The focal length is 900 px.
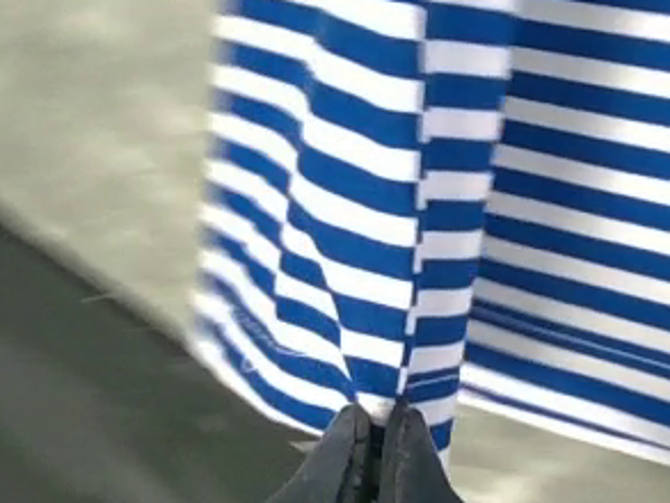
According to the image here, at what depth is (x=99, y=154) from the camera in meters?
0.241

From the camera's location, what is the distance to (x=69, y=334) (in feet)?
0.857

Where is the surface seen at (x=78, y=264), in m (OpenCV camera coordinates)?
(-0.070, 0.004, 0.256)

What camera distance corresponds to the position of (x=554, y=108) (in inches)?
6.94

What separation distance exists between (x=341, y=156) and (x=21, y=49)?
126mm

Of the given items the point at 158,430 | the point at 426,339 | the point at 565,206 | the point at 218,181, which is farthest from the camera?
the point at 158,430

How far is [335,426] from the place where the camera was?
130 millimetres

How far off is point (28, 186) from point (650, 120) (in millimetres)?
170

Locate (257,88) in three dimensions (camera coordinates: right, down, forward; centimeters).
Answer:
(-1.7, -3.6, 20.3)

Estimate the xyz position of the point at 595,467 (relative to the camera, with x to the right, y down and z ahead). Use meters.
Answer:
(0.057, 0.047, 0.190)

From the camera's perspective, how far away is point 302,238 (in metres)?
0.172

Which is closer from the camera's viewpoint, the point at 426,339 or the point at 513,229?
the point at 426,339

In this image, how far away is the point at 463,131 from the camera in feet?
0.512

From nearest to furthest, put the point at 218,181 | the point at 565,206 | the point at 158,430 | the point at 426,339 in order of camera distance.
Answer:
1. the point at 426,339
2. the point at 565,206
3. the point at 218,181
4. the point at 158,430

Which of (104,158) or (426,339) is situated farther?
(104,158)

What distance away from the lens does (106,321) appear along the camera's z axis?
25.3 centimetres

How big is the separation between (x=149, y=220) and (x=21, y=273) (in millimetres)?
52

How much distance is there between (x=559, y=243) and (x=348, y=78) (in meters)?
0.058

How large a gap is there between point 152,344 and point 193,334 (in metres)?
0.013

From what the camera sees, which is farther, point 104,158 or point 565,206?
point 104,158

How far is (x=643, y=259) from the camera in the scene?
0.174m

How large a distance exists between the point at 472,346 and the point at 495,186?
3.7 cm

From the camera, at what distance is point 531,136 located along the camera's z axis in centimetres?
18.0
